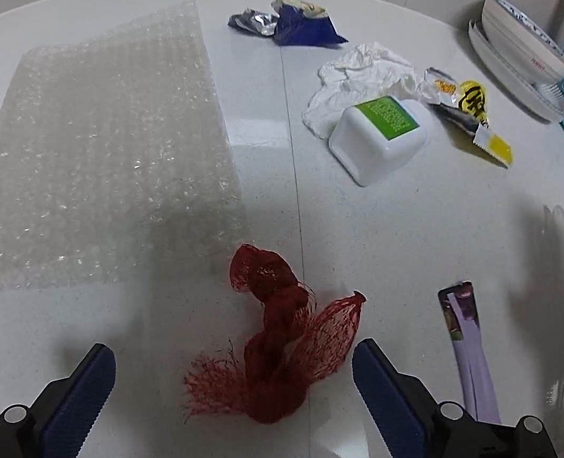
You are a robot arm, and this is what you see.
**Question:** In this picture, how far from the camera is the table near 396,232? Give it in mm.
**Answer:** 195 mm.

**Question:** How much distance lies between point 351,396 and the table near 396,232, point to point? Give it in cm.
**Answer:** 10.0 cm.

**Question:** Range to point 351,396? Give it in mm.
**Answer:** 149 mm.

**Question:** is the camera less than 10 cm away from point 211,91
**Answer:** No.

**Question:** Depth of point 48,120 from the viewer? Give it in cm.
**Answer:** 18.7 cm.

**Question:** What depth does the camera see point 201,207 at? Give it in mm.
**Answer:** 178 mm.

